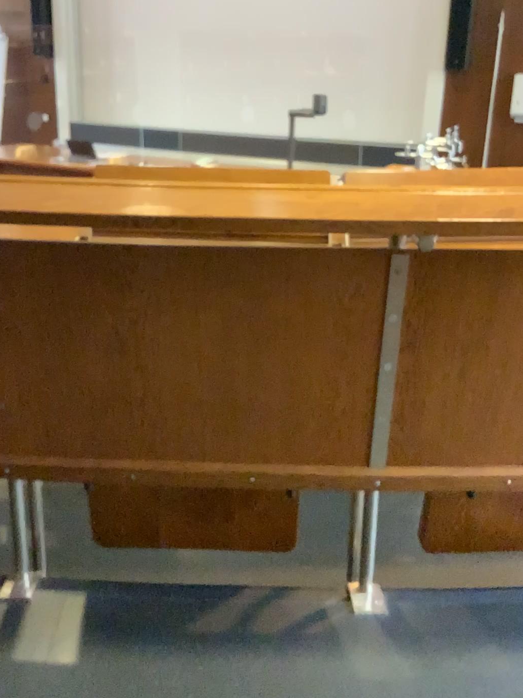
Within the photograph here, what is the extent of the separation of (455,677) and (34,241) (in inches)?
38.8

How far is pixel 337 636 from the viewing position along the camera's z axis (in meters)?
1.46

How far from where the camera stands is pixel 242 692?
1.33 meters

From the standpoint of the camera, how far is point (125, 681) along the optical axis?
1.34 metres

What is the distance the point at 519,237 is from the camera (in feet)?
3.70

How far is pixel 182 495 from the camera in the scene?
5.27ft

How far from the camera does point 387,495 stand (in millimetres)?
2081

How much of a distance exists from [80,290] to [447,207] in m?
0.59

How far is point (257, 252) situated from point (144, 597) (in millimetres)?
696

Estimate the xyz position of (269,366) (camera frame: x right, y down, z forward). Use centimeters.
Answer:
(1, 3, 136)

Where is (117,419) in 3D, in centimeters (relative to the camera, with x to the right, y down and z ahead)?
(-25, 12, 141)

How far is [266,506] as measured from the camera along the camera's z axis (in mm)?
1612

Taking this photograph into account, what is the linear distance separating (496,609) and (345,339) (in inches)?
23.9

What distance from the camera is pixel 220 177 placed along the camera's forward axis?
121cm

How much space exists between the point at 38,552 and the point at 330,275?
101 centimetres

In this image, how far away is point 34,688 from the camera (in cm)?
131

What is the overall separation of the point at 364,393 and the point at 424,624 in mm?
444

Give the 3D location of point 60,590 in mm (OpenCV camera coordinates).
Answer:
(-373, 448, 1535)
